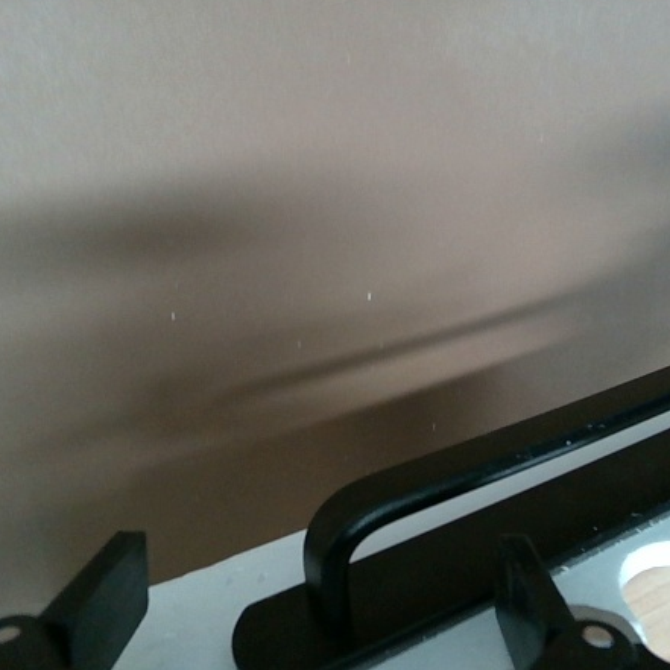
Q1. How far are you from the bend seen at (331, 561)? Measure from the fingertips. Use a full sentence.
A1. Measured at the fingertips, my distance to the bend seen at (331, 561) is 0.8 in.

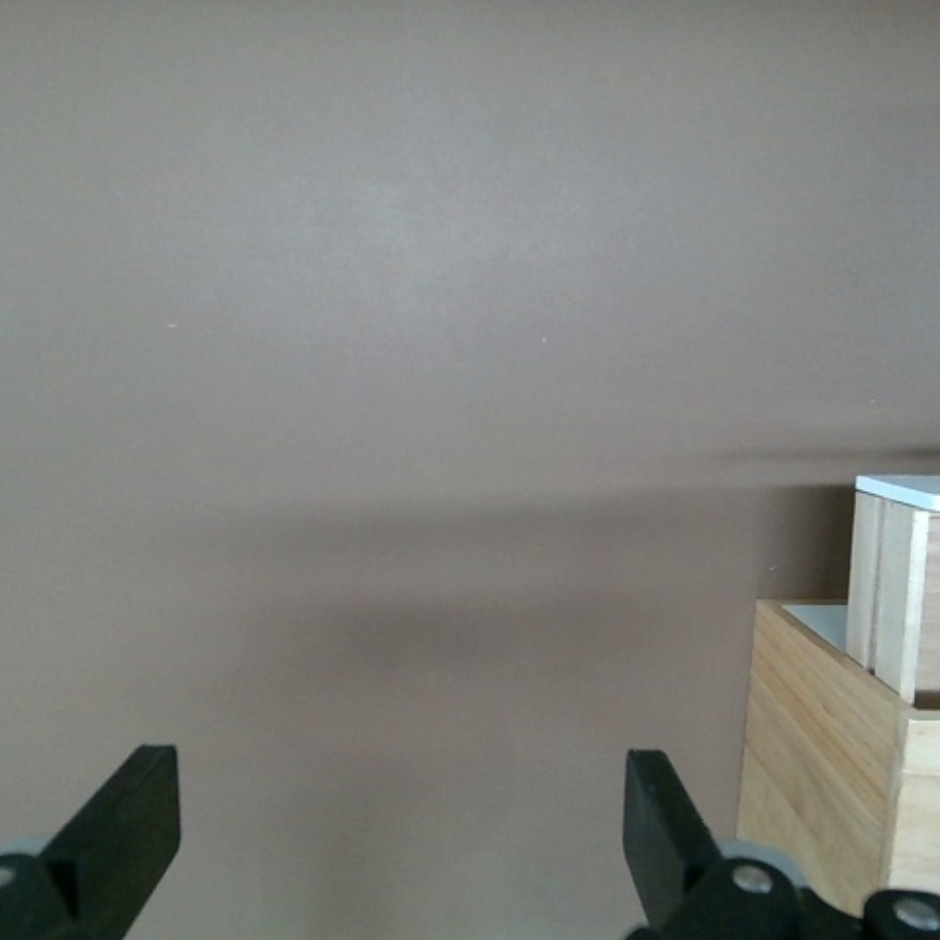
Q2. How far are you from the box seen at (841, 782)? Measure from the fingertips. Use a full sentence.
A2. Measured at the fingertips, my distance to the box seen at (841, 782) is 17.3 in.

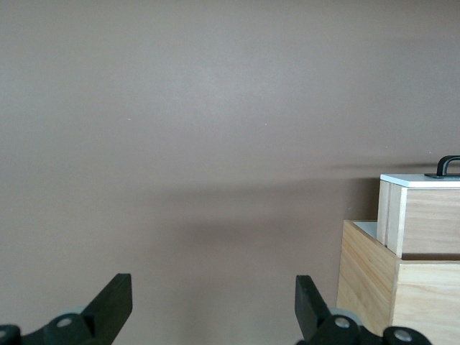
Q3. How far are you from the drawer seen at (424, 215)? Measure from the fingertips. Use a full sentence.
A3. Measured at the fingertips, my distance to the drawer seen at (424, 215) is 16.3 in.

